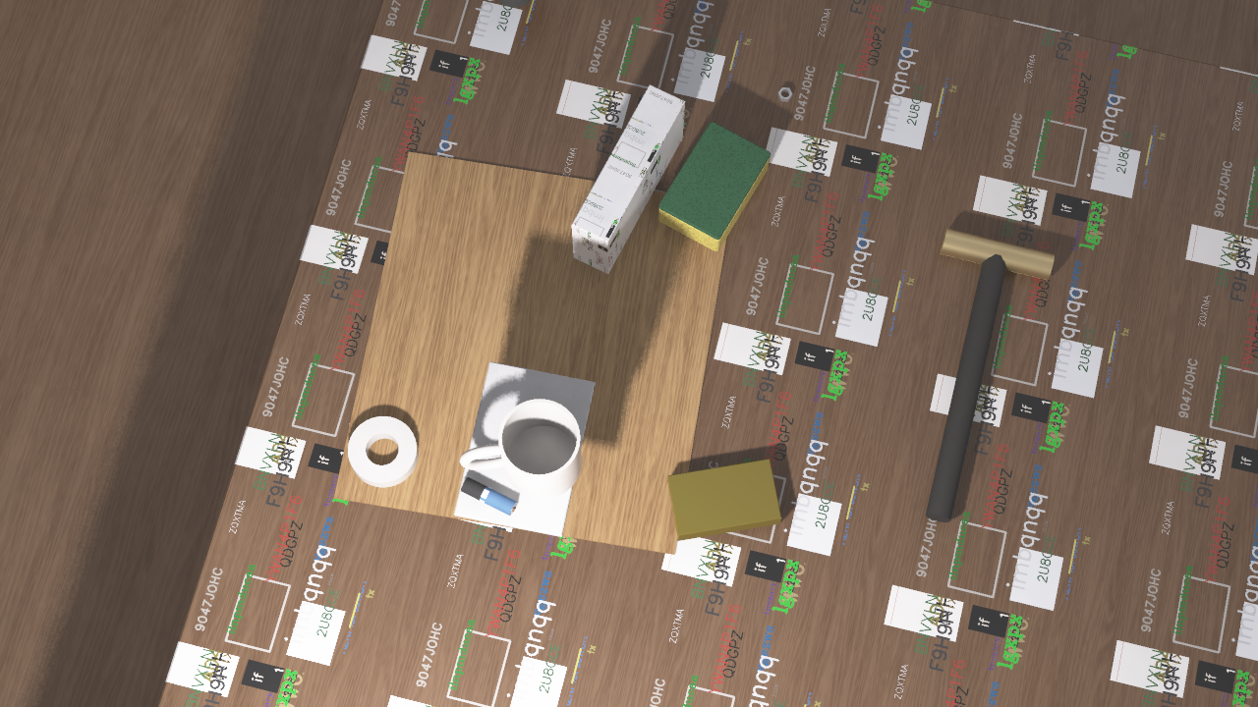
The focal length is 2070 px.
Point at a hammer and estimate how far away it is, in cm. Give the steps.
Position in the image: (975, 351)
Opposite edges: (931, 519), (1000, 242)
Span in the image = √((1000 - 931)² + (519 - 242)²) = 285 px
True span ≈ 29.3 cm
Distance = focal length · true span / span in the image = 2070 · 29.3 / 285 = 212.8 cm
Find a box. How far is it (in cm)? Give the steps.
Position in the image: (628, 179)
Opposite edges: (583, 261), (673, 96)
Span in the image = √((673 - 583)² + (261 - 96)²) = 188 px
True span ≈ 18.5 cm
Distance = focal length · true span / span in the image = 2070 · 18.5 / 188 = 203.7 cm
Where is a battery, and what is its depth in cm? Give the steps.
Position in the image: (488, 496)
Opposite edges: (463, 483), (515, 509)
Span in the image = √((515 - 463)² + (509 - 483)²) = 58 px
True span ≈ 5.2 cm
Distance = focal length · true span / span in the image = 2070 · 5.2 / 58 = 185.6 cm
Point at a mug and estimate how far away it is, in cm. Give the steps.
Position in the image: (534, 450)
Opposite edges: (511, 483), (550, 401)
Span in the image = √((550 - 511)² + (483 - 401)²) = 91 px
True span ≈ 8.0 cm
Distance = focal length · true span / span in the image = 2070 · 8.0 / 91 = 182.0 cm
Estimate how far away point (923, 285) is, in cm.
207.7
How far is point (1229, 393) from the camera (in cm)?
204.5
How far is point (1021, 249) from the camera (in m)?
2.063
